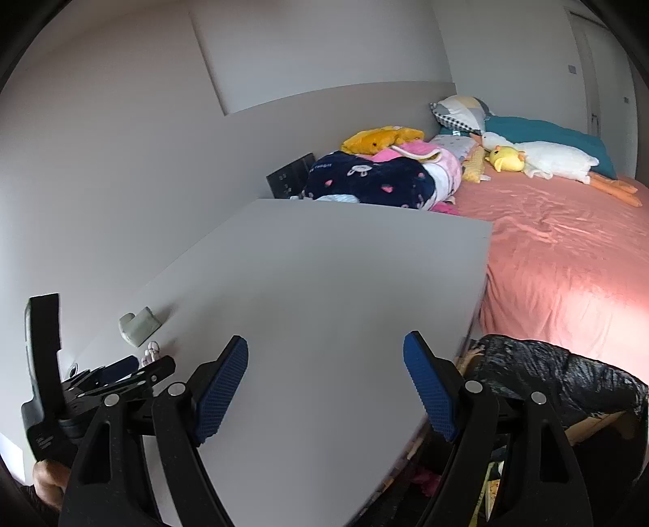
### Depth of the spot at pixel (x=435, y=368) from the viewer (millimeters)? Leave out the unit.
83

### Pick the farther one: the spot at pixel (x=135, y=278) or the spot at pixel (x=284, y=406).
spot at pixel (x=135, y=278)

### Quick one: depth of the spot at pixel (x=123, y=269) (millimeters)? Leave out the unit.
356

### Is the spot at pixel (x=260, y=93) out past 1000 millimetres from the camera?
No

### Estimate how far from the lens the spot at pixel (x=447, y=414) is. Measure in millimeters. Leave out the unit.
65

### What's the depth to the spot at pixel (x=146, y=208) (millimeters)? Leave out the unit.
366

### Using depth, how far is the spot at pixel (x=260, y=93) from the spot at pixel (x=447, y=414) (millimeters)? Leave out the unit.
657

